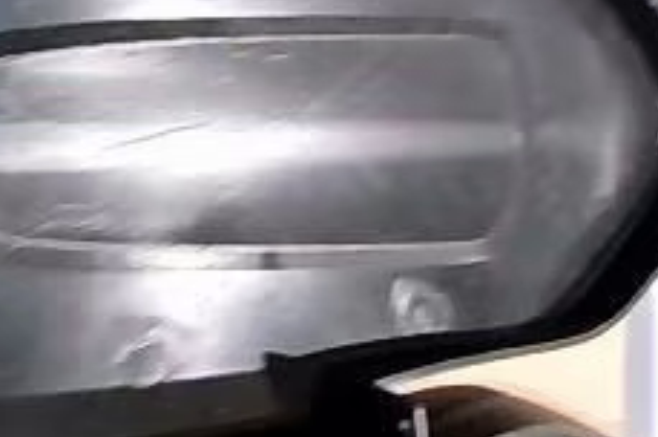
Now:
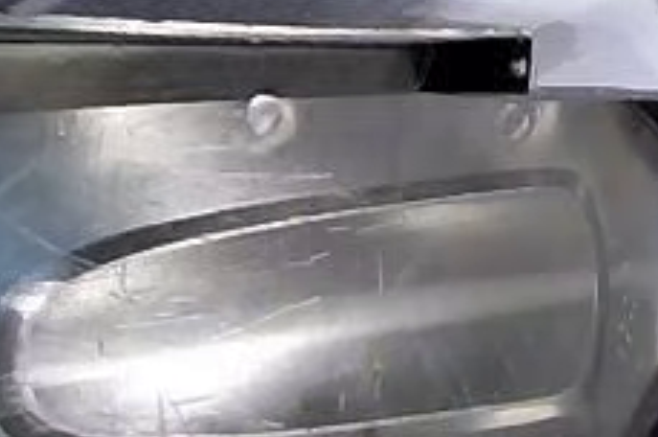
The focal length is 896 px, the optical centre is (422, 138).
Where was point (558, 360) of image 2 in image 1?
[477, 208]
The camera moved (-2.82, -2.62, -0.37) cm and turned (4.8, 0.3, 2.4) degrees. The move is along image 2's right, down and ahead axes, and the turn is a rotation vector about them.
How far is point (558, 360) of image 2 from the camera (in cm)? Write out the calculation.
Match in image 1: (477, 208)
Lens distortion: small
Without the rotation = (477, 208) rotated by (-4.8, -0.3, -2.4) degrees = (477, 282)
Parallax in x = 477 - 558 = -81 px
Pixels from centre = 477 - 422 = 55 px
Depth = (focal length · move right - pixels from centre · move ahead) / parallax = (896 · (-2.82) - 55 · (-0.37)) / (-81) = (-2526.72 - (-20.35)) / (-81) = -2506.37 / (-81) = 30.9 cm
